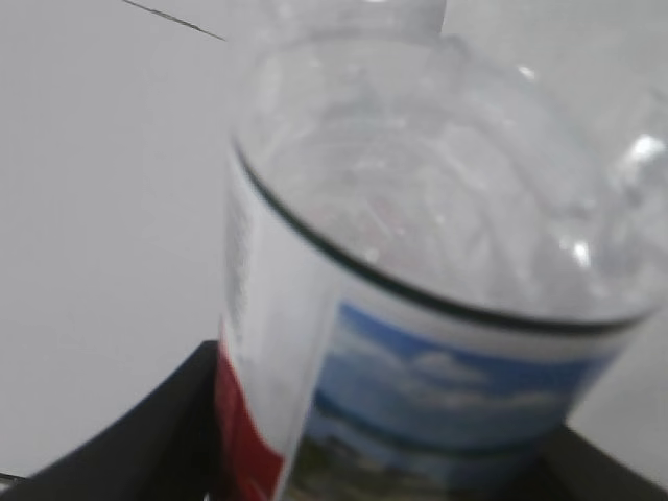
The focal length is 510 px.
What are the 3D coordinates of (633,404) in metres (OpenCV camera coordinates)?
(0.118, 0.068, 0.205)

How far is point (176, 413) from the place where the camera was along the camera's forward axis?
3.41 inches

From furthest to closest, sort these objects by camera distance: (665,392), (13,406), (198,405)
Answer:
(13,406) > (665,392) > (198,405)

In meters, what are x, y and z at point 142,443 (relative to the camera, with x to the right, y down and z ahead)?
(-0.029, 0.031, 0.078)

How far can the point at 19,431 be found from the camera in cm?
34.3

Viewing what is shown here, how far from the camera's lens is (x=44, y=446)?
346mm

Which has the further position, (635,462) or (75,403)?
(75,403)

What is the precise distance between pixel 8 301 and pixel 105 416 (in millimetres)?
100

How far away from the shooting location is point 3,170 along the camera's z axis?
344mm

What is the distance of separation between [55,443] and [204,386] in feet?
1.049

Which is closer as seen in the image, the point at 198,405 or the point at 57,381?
the point at 198,405

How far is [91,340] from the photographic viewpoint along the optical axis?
13.83 inches

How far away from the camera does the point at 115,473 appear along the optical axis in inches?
2.75

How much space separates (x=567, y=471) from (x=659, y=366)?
0.158m

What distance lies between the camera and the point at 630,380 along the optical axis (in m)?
0.209

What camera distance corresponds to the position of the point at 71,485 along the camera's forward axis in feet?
0.218

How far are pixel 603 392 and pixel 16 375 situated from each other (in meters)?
0.352
